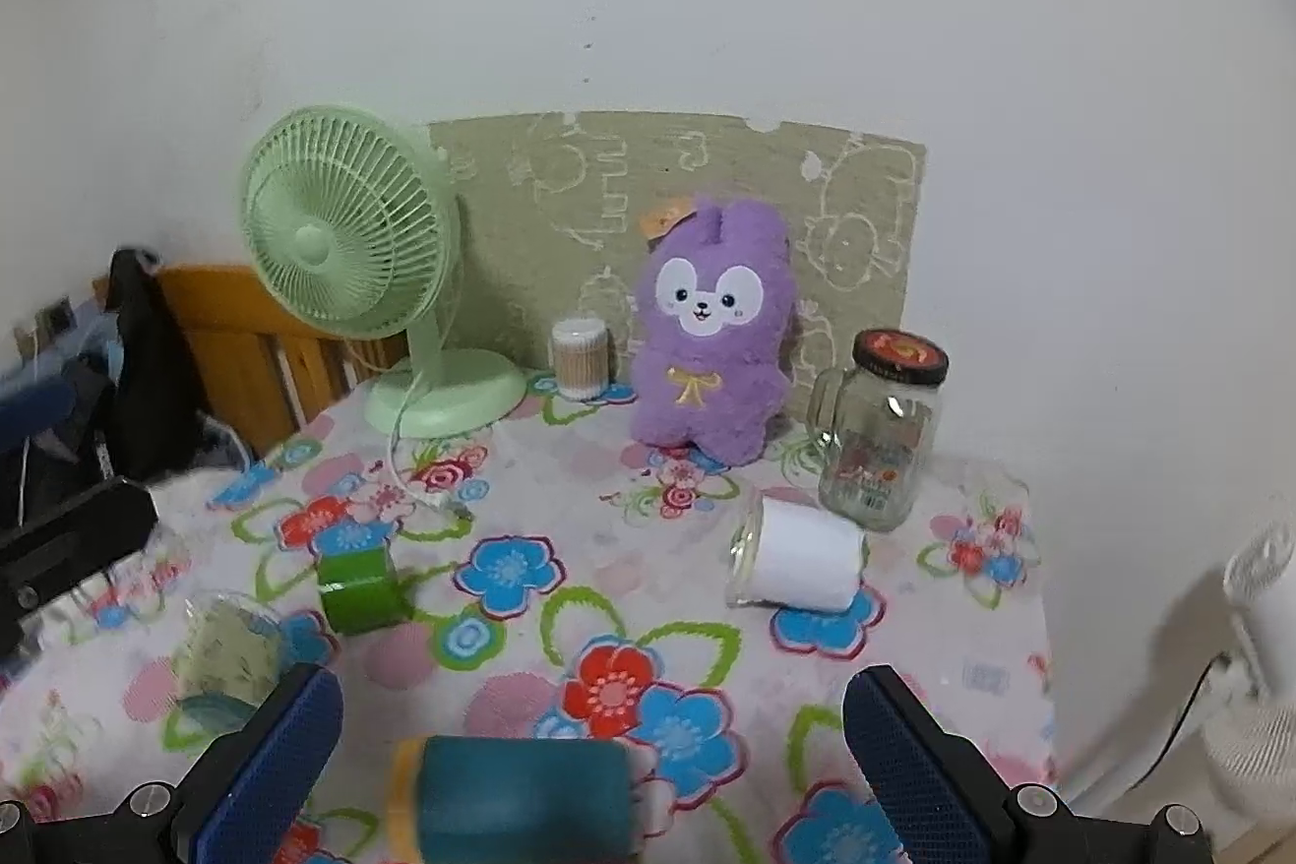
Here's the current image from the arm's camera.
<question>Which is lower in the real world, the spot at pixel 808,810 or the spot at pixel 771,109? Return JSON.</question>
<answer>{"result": "spot at pixel 808,810"}</answer>
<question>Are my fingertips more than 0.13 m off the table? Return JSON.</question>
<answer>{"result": true}</answer>
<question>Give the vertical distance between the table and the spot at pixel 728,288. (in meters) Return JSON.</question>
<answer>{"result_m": 0.145}</answer>
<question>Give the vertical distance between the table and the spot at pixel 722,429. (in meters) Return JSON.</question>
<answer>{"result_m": 0.036}</answer>
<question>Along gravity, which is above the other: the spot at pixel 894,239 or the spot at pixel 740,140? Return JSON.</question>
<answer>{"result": "spot at pixel 740,140"}</answer>
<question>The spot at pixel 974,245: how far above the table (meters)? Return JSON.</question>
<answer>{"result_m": 0.206}</answer>
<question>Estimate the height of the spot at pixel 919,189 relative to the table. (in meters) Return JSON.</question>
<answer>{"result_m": 0.243}</answer>
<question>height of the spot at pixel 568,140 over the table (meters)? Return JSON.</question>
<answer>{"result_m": 0.257}</answer>
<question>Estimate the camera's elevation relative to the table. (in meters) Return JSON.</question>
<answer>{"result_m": 0.302}</answer>
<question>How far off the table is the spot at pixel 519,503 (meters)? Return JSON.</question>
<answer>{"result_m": 0.000}</answer>
